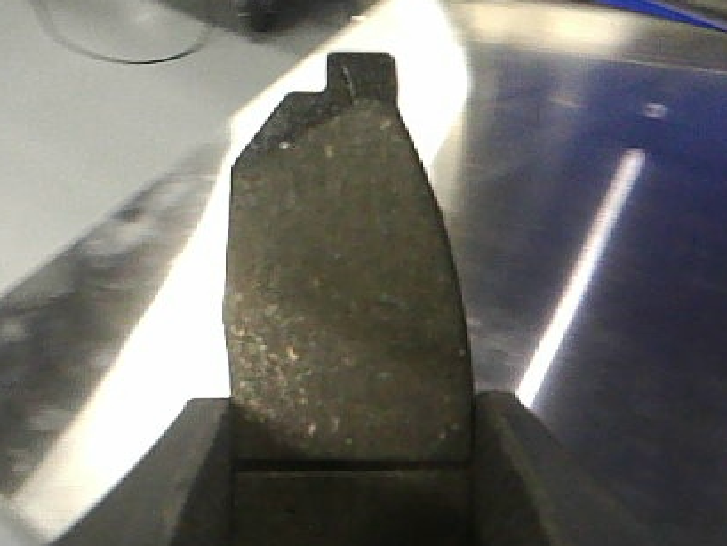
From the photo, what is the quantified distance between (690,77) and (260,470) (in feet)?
1.785

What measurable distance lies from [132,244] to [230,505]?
0.407 metres

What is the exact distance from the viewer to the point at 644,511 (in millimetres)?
366

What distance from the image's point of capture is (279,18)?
225.1 centimetres

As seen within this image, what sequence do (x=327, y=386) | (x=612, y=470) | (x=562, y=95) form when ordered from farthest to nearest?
(x=562, y=95), (x=612, y=470), (x=327, y=386)

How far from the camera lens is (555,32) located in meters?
0.645

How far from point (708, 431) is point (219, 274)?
0.254 m

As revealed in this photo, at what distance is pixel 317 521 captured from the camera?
12.1 cm

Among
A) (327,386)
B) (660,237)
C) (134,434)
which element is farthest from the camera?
(660,237)

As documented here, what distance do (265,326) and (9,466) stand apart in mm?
325

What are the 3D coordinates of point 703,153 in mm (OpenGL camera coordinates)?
(203, 72, -529)

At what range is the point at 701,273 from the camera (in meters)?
0.458

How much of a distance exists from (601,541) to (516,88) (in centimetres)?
54.2

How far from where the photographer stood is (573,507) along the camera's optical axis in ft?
0.287

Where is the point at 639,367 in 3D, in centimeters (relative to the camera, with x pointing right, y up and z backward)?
(12.9, -4.4, -41.8)

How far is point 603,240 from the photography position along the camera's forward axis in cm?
48.1

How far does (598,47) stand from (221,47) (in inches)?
66.57

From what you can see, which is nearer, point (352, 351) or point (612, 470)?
point (352, 351)

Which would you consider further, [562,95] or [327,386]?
[562,95]

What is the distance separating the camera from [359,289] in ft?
0.398

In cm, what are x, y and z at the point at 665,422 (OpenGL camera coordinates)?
(13.4, -6.6, -39.6)

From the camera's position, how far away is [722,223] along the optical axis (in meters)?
0.485
